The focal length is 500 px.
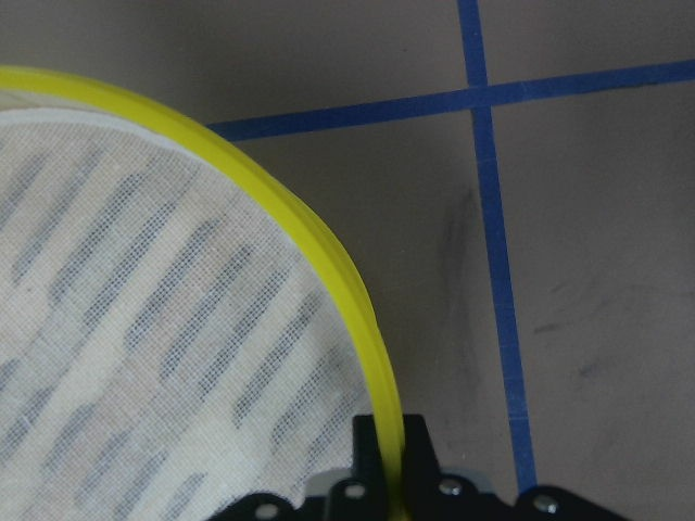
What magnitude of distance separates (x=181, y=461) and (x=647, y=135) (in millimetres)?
255

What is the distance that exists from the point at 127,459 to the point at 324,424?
68mm

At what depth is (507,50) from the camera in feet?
0.811

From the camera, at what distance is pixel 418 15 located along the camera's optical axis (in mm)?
246

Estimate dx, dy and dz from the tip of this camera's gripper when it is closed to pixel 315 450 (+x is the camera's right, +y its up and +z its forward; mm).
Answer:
(-23, -3, 4)

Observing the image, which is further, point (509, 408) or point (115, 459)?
point (509, 408)

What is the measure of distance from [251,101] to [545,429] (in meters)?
0.220

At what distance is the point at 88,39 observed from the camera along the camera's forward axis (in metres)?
0.244

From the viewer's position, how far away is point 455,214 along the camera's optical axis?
249mm

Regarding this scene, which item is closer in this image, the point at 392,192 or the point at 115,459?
the point at 115,459

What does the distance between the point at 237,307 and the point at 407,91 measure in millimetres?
144

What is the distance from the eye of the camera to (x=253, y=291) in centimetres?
16.2

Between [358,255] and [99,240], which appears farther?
[358,255]

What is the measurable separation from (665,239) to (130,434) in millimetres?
255

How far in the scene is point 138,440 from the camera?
6.58 inches

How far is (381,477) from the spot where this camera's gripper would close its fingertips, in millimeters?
39

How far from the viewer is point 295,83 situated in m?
0.246

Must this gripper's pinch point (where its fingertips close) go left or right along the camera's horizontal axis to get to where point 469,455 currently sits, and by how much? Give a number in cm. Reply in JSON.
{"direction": "right", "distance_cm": 4.7}

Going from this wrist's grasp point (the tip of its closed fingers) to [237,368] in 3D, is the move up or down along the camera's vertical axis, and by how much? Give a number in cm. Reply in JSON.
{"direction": "up", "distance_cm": 2.3}

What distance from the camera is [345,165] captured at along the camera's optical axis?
0.813ft

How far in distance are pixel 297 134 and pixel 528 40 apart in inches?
4.85

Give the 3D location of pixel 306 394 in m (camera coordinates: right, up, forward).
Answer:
(-0.015, -0.045, 0.163)

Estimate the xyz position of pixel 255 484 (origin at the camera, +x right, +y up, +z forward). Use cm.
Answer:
(-3.2, -7.5, 16.5)

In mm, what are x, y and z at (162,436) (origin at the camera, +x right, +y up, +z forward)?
(-64, -60, 167)

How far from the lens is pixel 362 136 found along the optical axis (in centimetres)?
24.8
